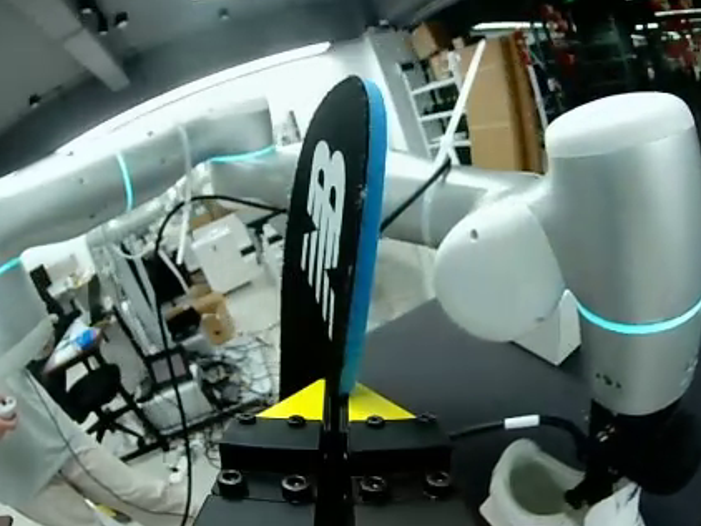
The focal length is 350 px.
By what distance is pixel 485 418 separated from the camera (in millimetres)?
484

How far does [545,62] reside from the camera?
2.556m

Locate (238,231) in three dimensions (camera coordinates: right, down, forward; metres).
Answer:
(-1.223, -0.344, 3.704)

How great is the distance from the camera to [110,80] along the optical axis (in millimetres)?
3187

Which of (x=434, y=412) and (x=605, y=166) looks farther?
(x=434, y=412)

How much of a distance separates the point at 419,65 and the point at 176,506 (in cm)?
579.8

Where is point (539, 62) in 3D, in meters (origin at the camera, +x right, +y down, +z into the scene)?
(1.823, -1.904, 2.612)

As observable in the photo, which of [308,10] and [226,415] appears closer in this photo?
[226,415]

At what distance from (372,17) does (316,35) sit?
3.214 feet

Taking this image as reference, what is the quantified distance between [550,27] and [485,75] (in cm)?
89.1

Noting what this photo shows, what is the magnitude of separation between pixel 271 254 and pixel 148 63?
3229 mm

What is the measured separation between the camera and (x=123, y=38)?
291.8cm

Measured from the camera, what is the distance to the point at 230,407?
176.2cm

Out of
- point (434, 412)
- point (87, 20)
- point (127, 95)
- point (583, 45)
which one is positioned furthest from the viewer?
point (127, 95)

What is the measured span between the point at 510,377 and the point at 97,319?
2100 millimetres

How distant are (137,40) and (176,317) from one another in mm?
3613

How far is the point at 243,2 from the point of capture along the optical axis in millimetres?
3479

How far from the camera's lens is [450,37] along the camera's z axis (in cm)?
409.6

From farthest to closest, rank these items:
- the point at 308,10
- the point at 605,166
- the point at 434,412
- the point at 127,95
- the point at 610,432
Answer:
the point at 308,10, the point at 127,95, the point at 434,412, the point at 610,432, the point at 605,166

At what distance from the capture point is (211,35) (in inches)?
151.75

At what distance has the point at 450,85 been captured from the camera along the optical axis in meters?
4.237

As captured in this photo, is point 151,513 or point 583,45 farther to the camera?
point 583,45

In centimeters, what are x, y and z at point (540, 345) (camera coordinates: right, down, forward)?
(33.5, 14.7, 54.4)
